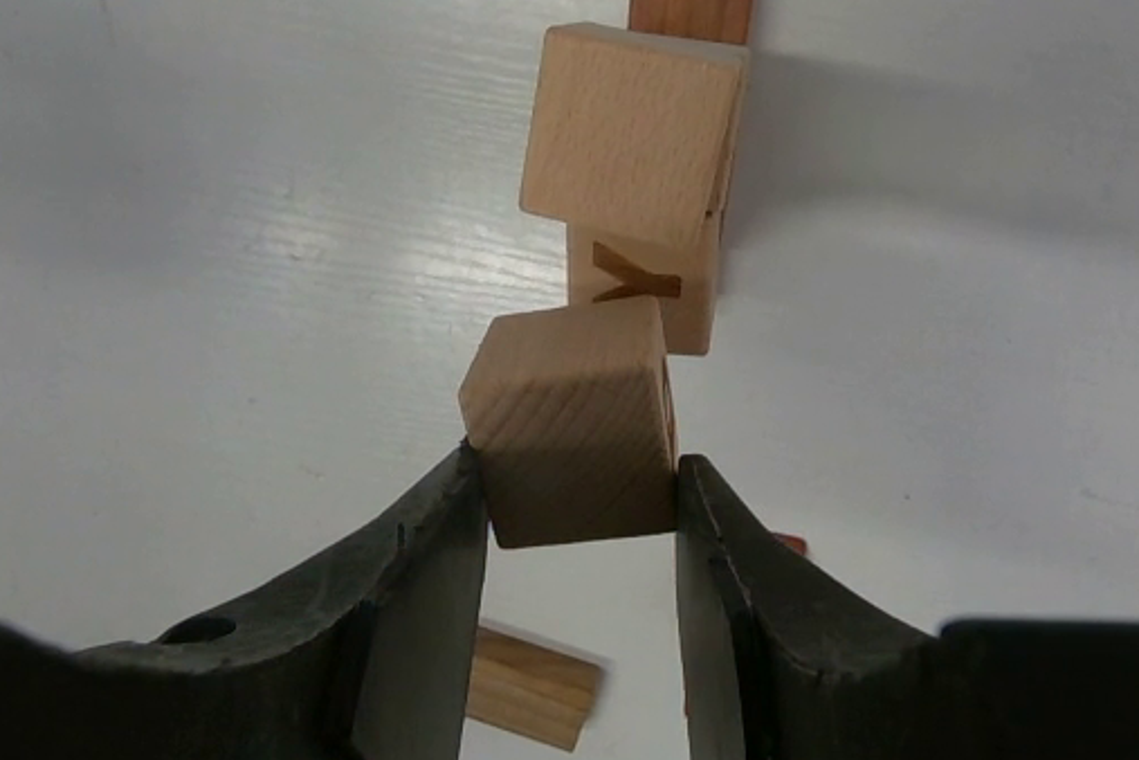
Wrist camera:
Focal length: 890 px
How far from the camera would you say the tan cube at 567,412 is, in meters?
That's 0.133 meters.
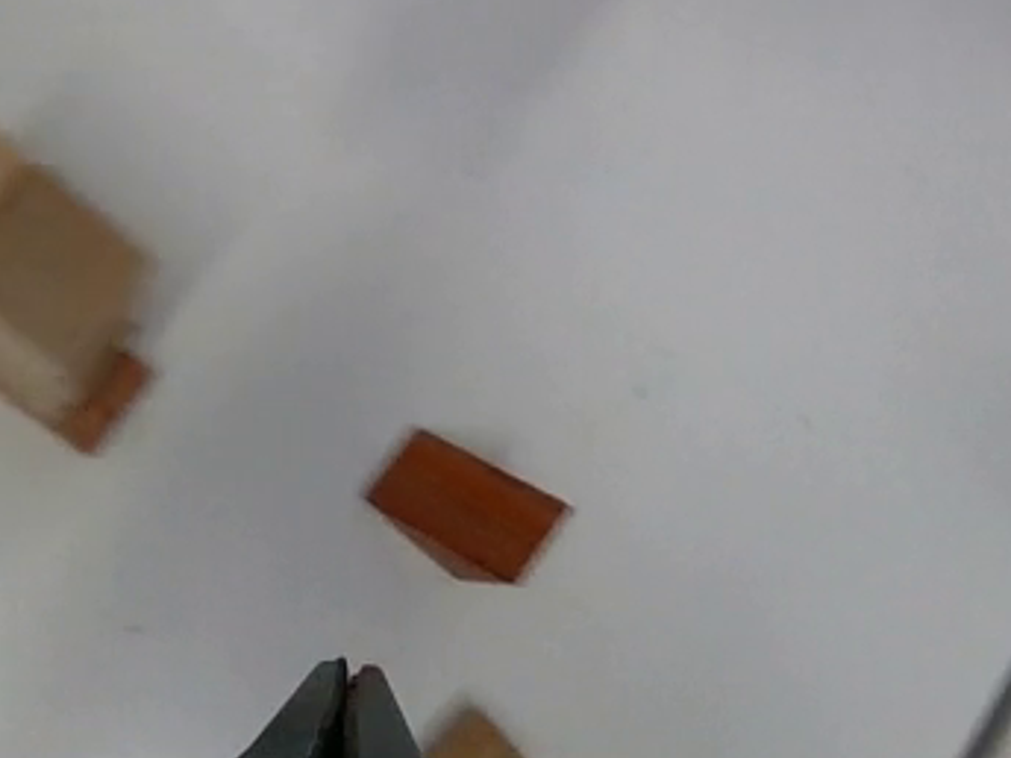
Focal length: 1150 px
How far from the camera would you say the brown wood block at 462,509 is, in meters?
That's 0.348 meters.
